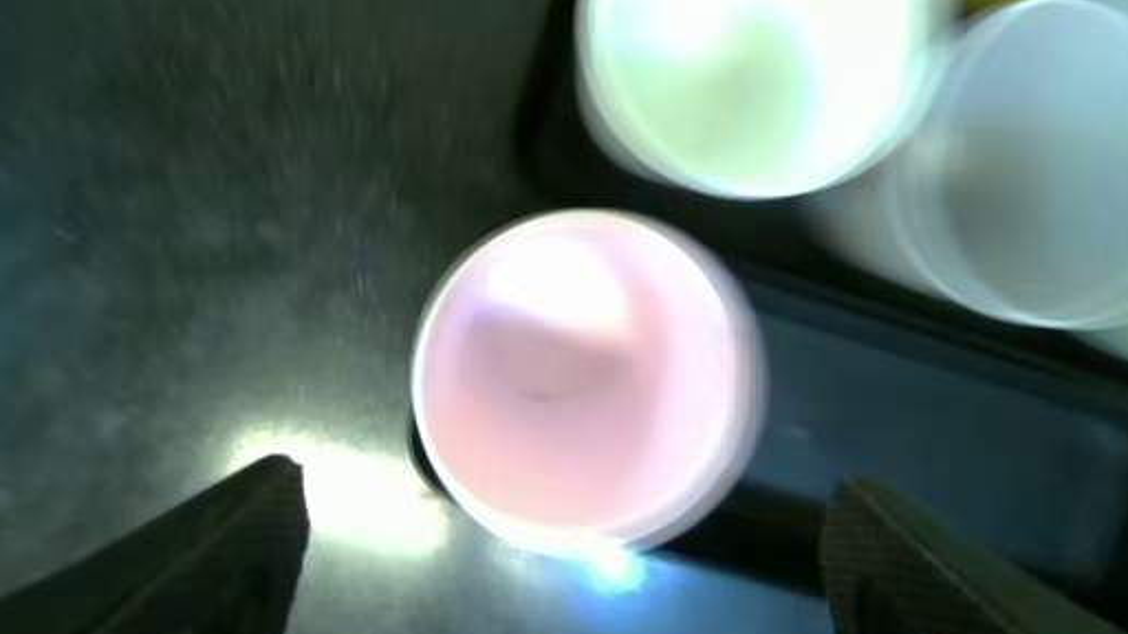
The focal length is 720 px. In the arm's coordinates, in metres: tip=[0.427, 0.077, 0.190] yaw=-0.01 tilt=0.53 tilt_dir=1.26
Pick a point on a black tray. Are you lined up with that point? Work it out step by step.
Black tray: pixel (1076, 456)
Going straight down, the gripper lands at: (494, 443)
Gap right in the image ≈ 0.227 m
Gap up in the image ≈ -0.019 m
Image right, in the arm's axes = (cos(yaw), sin(yaw)) = (cos(-0.01), sin(-0.01)) = (1.000, -0.010)
Image up, in the arm's axes = (-sin(yaw), cos(yaw)) = (0.010, 1.000)
Move = gap right × image right + gap up × image up = 0.227 × (1.000, -0.010) + (-0.019) × (0.010, 1.000) = (0.227, -0.021) m
Target = tip + move = (0.427, 0.077) + (0.227, -0.021) = (0.654, 0.056) m
Distance to move = √(0.227² + (-0.021)²) = 0.228 m
Lined up (within 0.02 m)? 0.228 ≥ 0.02, so no
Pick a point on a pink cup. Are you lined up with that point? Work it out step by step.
Pink cup: pixel (576, 472)
Going straight down, the gripper lands at: (494, 443)
Gap right in the image ≈ 0.021 m
Gap up in the image ≈ -0.008 m
Image right, in the arm's axes = (cos(yaw), sin(yaw)) = (cos(-0.01), sin(-0.01)) = (1.000, -0.010)
Image up, in the arm's axes = (-sin(yaw), cos(yaw)) = (0.010, 1.000)
Move = gap right × image right + gap up × image up = 0.021 × (1.000, -0.010) + (-0.008) × (0.010, 1.000) = (0.021, -0.008) m
Target = tip + move = (0.427, 0.077) + (0.021, -0.008) = (0.448, 0.069) m
Distance to move = √(0.021² + (-0.008)²) = 0.022 m
Lined up (within 0.02 m)? 0.022 ≥ 0.02, so no
